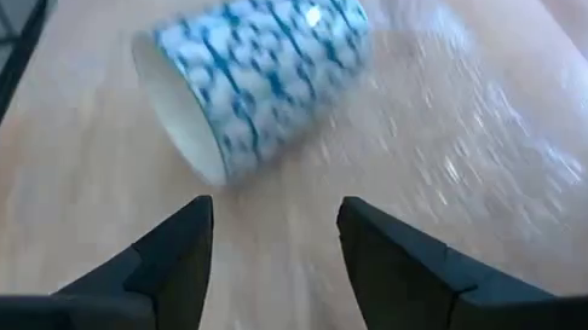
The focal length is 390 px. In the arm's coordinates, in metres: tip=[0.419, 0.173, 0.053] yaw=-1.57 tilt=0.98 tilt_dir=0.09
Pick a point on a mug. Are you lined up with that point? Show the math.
Mug: pixel (249, 64)
Where the gripper would land if it went straight down: (296, 283)
Offset right in the picture ~ -0.013 m
Offset up in the picture ~ 0.070 m
Picture right, in the arm's axes = (cos(yaw), sin(yaw)) = (cos(-1.57), sin(-1.57)) = (0.001, -1.000)
Picture up, in the arm's axes = (-sin(yaw), cos(yaw)) = (1.000, 0.001)
Move = offset right * picture right + offset up * picture up = -0.013 * (0.001, -1.000) + 0.070 * (1.000, 0.001) = (0.070, 0.013) m
Target = tip + move = (0.419, 0.173) + (0.070, 0.013) = (0.489, 0.186) m
Distance to move = sqrt(0.070**2 + 0.013**2) = 0.071 m
Lined up (within 0.02 m)? 0.071 >= 0.02, so no
